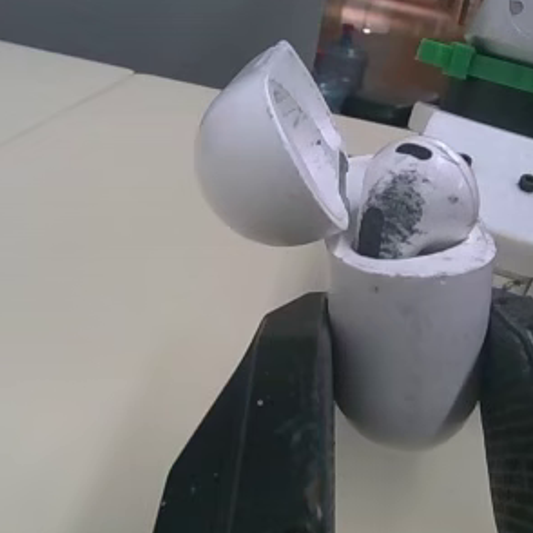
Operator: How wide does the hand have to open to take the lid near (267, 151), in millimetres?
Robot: It measures about 18 millimetres.
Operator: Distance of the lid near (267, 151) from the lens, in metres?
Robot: I'd say 0.078 metres.
